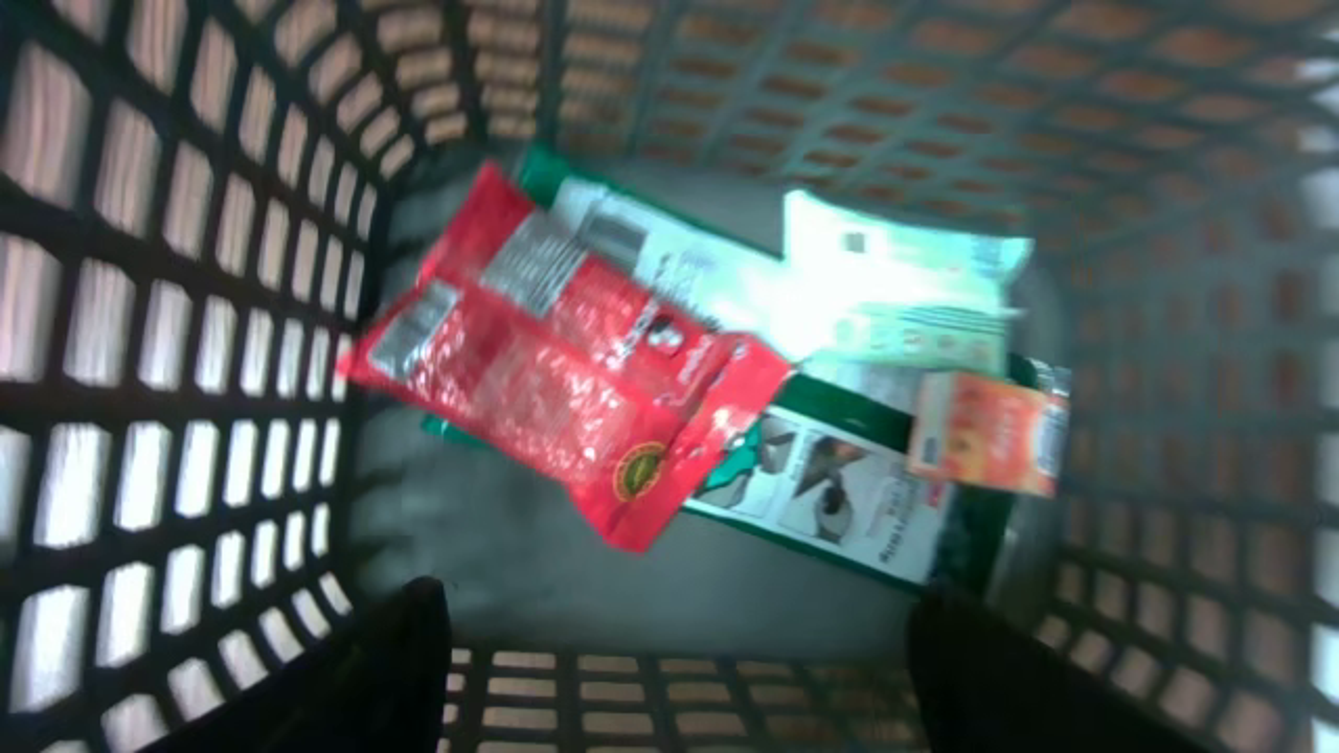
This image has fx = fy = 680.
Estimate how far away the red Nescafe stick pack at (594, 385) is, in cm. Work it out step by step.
Physical size ≈ 15.4 cm
Edge pixels: (422, 273), (714, 464)
Size in the image = √((714 − 422)² + (464 − 273)²) = 349 px
Depth = focal length × physical size ÷ size in the image = 680 × 15.4 ÷ 349 = 30.0 cm
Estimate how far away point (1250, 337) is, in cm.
27.1
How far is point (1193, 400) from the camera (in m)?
0.293
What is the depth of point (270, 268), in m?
0.219
